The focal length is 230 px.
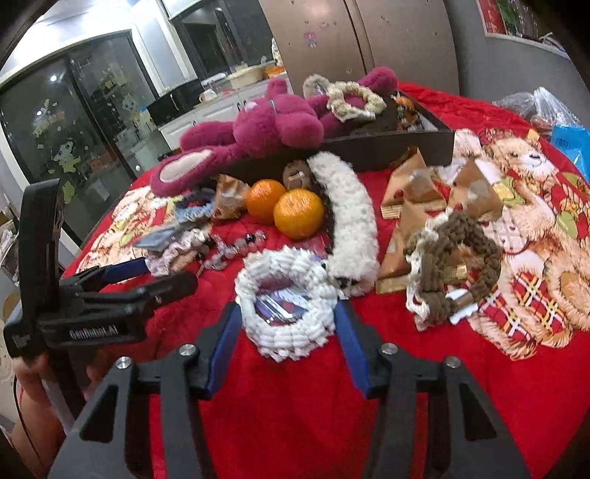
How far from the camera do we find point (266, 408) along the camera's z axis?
0.100 metres

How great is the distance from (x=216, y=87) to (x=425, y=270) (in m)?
2.099

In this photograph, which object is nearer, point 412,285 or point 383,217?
point 412,285

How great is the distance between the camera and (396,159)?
0.637 feet

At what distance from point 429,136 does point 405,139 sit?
26 mm

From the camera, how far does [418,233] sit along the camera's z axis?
0.344 ft

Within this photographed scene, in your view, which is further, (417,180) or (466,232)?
(417,180)

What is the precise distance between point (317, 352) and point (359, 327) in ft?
0.125

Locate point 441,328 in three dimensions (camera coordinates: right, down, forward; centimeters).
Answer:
(8.4, 4.6, 9.8)

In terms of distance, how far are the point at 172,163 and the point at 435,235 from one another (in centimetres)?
25.4

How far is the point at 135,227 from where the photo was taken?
1.008 ft

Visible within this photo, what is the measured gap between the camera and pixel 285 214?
0.169 meters

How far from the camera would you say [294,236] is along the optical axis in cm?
17.3

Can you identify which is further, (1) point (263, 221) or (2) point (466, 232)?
(1) point (263, 221)

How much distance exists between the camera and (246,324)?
0.123m

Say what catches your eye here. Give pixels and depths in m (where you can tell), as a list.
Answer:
- brown scrunchie [453,254]
- white fuzzy headband [350,221]: 0.133 m
- dark tray [387,144]: 0.184 m
- white scrunchie [287,291]: 0.145 m

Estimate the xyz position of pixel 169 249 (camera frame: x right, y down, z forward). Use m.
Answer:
(-0.107, 0.003, 0.183)

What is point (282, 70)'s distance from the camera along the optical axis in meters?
1.290
